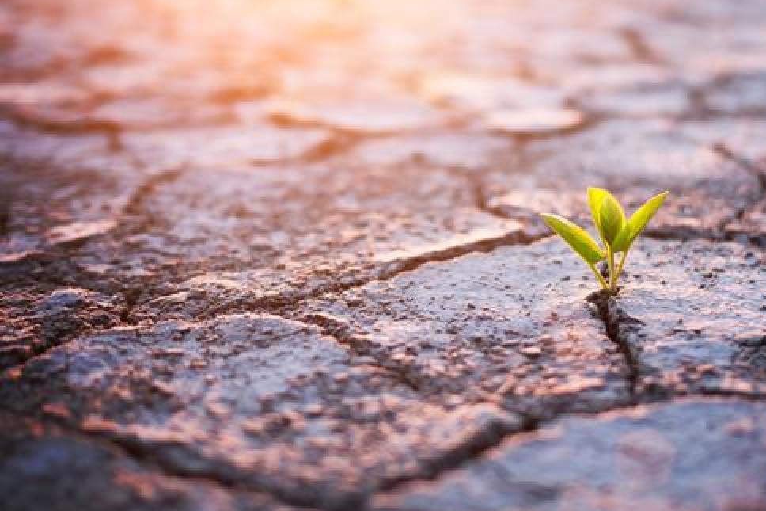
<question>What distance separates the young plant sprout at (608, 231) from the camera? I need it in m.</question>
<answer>0.507 meters</answer>
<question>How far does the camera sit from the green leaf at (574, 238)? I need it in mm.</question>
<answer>501 millimeters</answer>
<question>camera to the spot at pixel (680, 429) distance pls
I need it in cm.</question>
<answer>43.2 centimeters</answer>
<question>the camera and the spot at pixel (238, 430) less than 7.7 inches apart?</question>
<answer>nope</answer>
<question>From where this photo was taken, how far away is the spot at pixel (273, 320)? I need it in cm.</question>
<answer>50.2 centimeters</answer>
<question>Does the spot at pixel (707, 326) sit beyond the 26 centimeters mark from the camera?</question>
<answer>yep</answer>
